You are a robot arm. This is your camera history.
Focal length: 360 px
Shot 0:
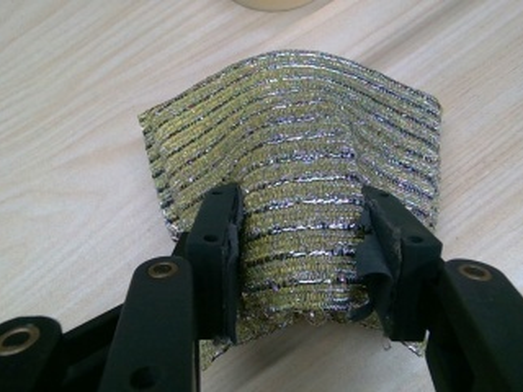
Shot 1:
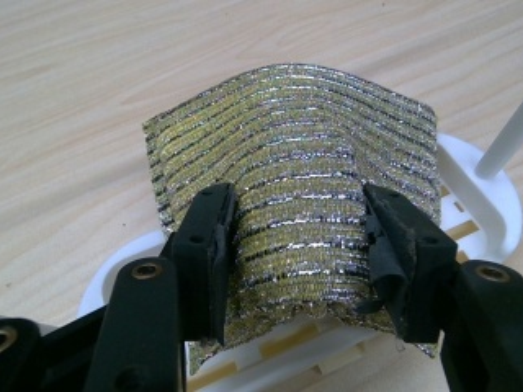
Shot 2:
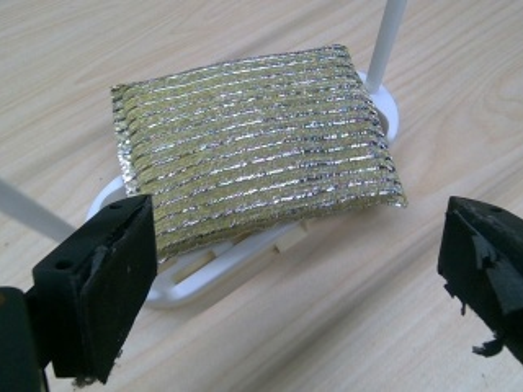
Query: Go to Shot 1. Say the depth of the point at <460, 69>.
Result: approx. 7.5in
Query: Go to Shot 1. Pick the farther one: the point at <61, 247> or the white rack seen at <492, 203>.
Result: the point at <61, 247>
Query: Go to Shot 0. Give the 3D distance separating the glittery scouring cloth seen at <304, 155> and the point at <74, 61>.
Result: approx. 5.8in
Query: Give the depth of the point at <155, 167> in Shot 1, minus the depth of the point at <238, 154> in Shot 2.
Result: -1.0in
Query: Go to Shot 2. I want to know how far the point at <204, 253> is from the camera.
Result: approx. 6.5in
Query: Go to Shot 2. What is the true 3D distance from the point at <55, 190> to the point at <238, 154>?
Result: approx. 4.5in
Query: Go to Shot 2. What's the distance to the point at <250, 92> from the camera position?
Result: approx. 6.8in
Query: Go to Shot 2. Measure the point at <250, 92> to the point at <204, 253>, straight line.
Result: approx. 3.2in
